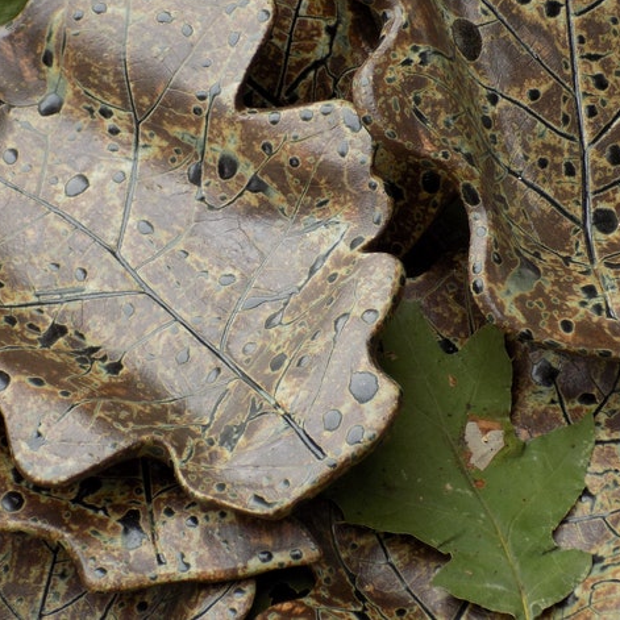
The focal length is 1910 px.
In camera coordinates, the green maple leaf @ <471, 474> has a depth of 514 millimetres.
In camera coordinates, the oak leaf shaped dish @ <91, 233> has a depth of 554 millimetres.
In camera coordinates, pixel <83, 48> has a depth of 564 millimetres.
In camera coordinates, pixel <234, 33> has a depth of 548 millimetres.
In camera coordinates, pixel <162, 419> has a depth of 511 millimetres.
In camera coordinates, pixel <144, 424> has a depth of 507 millimetres.
